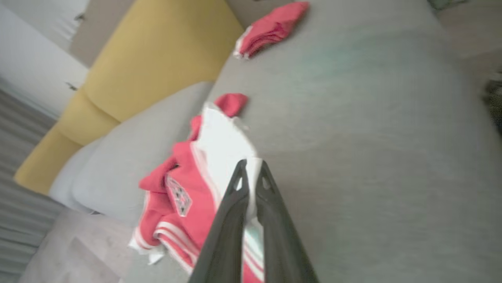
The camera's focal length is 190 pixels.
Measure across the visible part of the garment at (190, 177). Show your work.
Actual span ≈ 30.4 cm
Edge pixels: (149, 256), (236, 93)
Span in pixels = √((236 − 149)² + (256 − 93)²) = 185 px
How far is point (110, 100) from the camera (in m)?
1.221
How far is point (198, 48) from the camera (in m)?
0.727
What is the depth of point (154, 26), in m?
0.690
